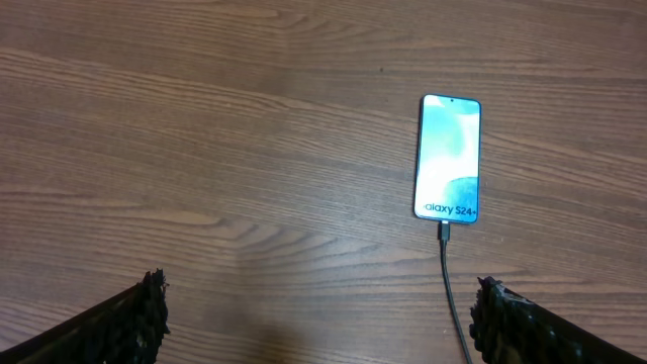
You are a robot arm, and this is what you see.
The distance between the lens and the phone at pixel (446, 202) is 0.386 m.
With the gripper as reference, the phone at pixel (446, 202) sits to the right.
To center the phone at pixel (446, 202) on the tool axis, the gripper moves 0.143 m right and 0.119 m down.
